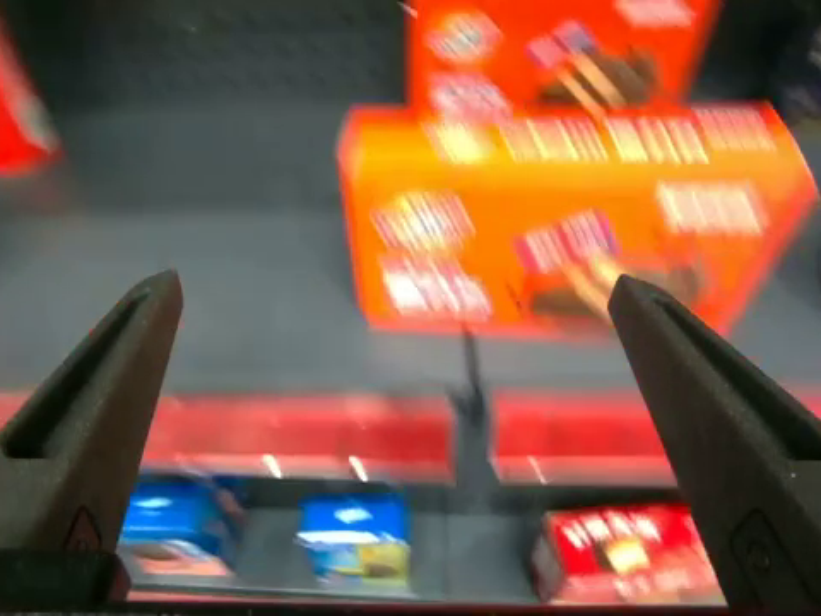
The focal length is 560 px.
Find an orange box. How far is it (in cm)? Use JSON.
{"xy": [508, 57], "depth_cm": 39.2}
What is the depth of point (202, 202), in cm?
38.1
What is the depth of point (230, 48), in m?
0.45
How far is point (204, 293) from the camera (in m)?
0.33
